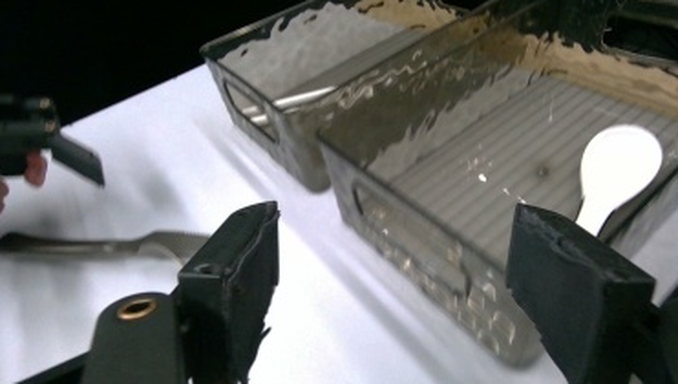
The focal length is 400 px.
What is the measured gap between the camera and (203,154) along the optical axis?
37.3 centimetres

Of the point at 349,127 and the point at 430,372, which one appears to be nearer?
the point at 430,372

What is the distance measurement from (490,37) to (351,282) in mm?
202

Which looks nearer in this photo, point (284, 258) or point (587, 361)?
point (587, 361)

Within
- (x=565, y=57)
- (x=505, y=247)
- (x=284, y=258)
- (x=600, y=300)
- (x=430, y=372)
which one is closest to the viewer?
(x=600, y=300)

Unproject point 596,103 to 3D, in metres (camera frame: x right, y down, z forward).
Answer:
(0.210, -0.072, 0.316)

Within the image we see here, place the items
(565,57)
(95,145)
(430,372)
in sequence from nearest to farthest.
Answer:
(430,372) → (565,57) → (95,145)

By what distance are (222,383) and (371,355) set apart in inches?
6.07

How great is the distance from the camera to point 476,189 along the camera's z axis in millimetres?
277

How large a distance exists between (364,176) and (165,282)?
16.6cm

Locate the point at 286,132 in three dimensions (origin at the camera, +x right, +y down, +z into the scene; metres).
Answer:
(-0.036, -0.040, 0.271)

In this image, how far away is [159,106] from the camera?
1.488 ft

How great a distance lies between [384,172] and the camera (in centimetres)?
29.1

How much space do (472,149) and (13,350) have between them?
13.54 inches

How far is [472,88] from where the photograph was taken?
0.999 feet

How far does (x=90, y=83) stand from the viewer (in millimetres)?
534

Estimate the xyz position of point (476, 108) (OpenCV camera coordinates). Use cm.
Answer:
(11.1, -6.8, 32.0)

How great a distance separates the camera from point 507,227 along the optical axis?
0.814 ft

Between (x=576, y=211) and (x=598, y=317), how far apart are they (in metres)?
0.210

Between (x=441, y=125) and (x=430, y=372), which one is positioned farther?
(x=441, y=125)

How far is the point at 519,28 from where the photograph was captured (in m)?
0.302

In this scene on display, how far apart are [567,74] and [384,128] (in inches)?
7.82

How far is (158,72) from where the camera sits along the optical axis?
0.572 metres
